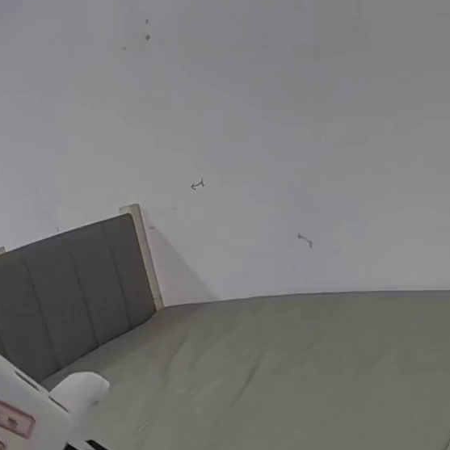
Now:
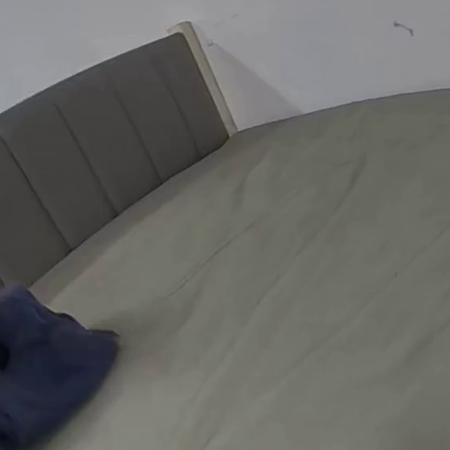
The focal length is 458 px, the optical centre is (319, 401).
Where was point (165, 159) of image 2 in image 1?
[103, 325]
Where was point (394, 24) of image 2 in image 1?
[298, 235]
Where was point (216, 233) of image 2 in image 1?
[148, 406]
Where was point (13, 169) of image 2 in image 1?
out of view
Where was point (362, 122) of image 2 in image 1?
[263, 320]
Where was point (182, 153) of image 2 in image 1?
[117, 321]
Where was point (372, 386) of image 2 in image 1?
out of view
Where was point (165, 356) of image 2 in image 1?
out of view
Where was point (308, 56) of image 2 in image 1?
[228, 252]
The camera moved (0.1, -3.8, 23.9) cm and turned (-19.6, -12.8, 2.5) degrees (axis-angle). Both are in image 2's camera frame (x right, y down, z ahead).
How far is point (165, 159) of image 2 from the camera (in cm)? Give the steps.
In image 1: (103, 325)
Lens distortion: too large to triangulate
Depth: about 103.3 cm
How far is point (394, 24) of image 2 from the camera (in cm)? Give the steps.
In image 1: (298, 235)
Lens distortion: too large to triangulate
Depth: about 82.1 cm
